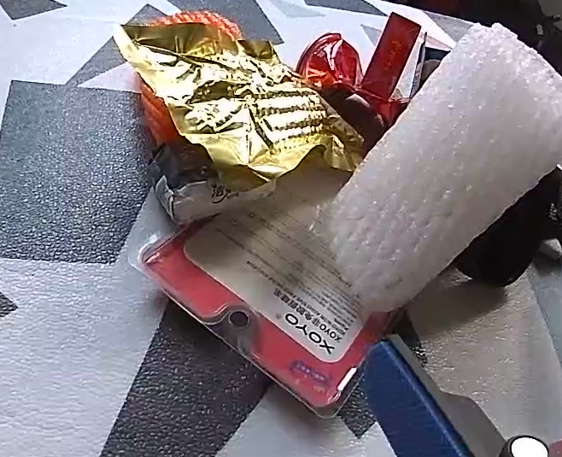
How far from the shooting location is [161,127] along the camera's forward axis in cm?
26.7

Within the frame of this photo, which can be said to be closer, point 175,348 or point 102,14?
point 175,348

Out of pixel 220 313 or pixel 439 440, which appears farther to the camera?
pixel 220 313

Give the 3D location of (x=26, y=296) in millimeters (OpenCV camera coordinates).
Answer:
(-105, 30, 202)

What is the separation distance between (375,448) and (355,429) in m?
0.012

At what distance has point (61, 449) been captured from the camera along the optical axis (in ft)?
0.544

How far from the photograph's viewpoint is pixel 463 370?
0.817 feet

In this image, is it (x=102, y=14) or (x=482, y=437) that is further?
(x=102, y=14)

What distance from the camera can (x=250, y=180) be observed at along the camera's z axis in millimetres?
217

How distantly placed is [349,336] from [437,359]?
0.056m

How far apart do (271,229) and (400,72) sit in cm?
16.2

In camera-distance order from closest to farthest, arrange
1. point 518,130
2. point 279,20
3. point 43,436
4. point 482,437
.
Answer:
point 482,437
point 43,436
point 518,130
point 279,20

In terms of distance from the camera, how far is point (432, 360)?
0.812 ft

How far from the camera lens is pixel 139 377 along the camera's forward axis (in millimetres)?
196

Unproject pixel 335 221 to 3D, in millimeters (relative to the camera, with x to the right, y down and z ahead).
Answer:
(25, -3, 239)

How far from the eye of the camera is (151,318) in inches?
8.52

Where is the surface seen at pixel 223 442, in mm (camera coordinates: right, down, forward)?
(-19, 82, 189)

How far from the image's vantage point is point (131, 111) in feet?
1.014

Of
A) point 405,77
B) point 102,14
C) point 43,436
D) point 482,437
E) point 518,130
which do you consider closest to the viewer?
point 482,437

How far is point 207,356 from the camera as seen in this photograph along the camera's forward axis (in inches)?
8.37

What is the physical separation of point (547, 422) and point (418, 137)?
16.5cm

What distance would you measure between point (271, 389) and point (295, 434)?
2.2cm

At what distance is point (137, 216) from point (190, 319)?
64 millimetres
